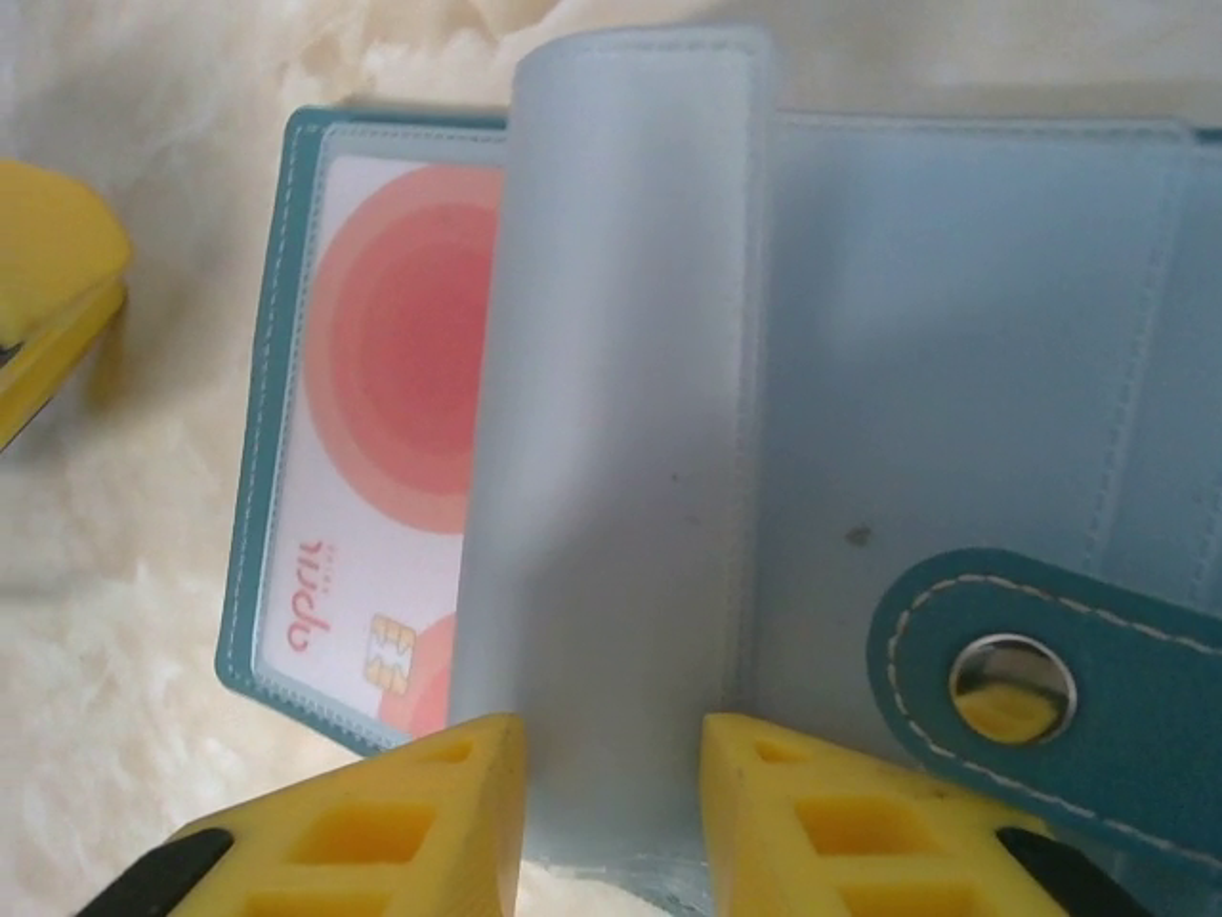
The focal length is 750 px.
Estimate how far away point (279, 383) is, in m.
0.125
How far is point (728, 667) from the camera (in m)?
0.089
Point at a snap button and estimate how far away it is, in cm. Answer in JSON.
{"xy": [1009, 684], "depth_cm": 7.3}
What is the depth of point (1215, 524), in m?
0.072
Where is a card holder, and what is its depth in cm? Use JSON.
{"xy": [955, 287], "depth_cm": 8.3}
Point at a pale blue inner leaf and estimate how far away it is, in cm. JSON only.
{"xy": [631, 383], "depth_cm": 8.8}
